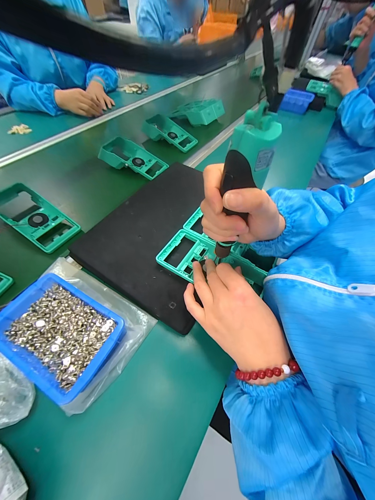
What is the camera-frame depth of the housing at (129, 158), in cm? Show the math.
Edge pixels: (104, 144), (157, 176)
True span parallel to the image plane ≈ 17.1 cm
Span in the image = √((157 − 104)² + (176 − 144)²) = 62 px
Focal length ≈ 180 px
Distance = focal length × true span ÷ span in the image = 180 × 17.1 ÷ 62 = 49.6 cm
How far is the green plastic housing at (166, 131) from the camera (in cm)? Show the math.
Edge pixels: (147, 119), (190, 150)
True span parallel to the image plane ≈ 17.5 cm
Span in the image = √((190 − 147)² + (150 − 119)²) = 53 px
Distance = focal length × true span ÷ span in the image = 180 × 17.5 ÷ 53 = 59.4 cm
